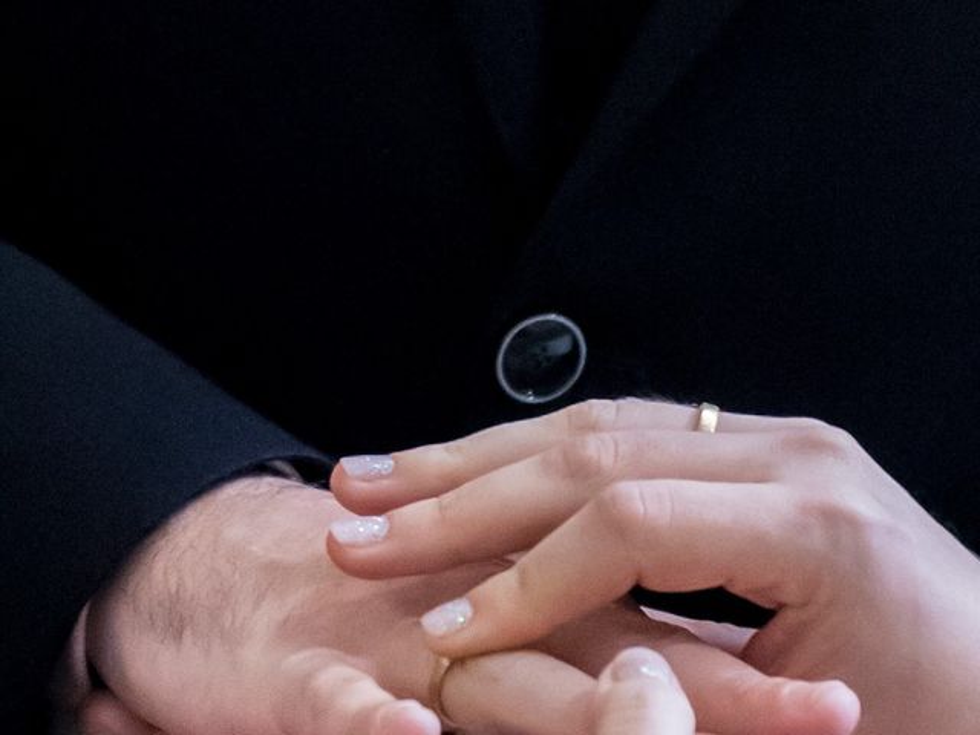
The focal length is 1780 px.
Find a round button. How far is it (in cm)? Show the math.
Location: (541, 359)
Opposite edges: (506, 391), (578, 325)
Span in the image = √((578 − 506)² + (391 − 325)²) = 98 px
Real span ≈ 2.0 cm
Depth = focal length × real span ÷ span in the image = 1780 × 2.0 ÷ 98 = 36.3 cm
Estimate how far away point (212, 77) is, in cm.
36.4
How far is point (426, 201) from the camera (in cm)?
37.0
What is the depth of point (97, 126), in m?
0.372
